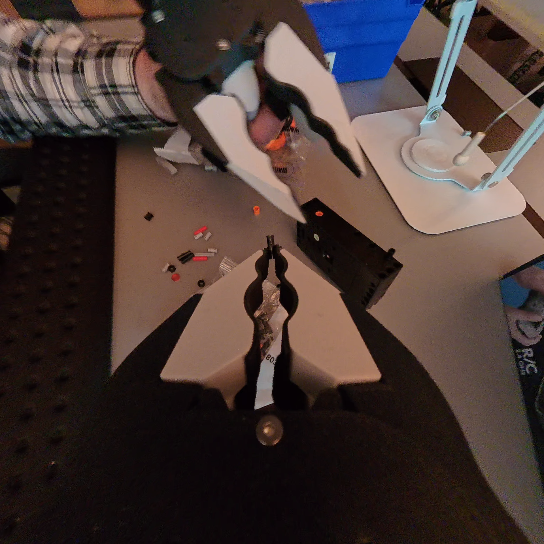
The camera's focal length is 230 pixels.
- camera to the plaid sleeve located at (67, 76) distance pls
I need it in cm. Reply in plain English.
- The camera sees the plaid sleeve located at (67, 76) at a depth of 24.6cm.
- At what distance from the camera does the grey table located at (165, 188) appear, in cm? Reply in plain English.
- The camera sees the grey table located at (165, 188) at a depth of 29.8cm.
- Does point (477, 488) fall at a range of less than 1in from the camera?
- no
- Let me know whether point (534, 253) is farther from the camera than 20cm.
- yes
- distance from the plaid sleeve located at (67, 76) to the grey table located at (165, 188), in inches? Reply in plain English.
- The real-world distance between the plaid sleeve located at (67, 76) and the grey table located at (165, 188) is approximately 5.5in.
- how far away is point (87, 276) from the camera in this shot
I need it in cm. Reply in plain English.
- Measured from the camera, point (87, 276) is 22.8cm away.
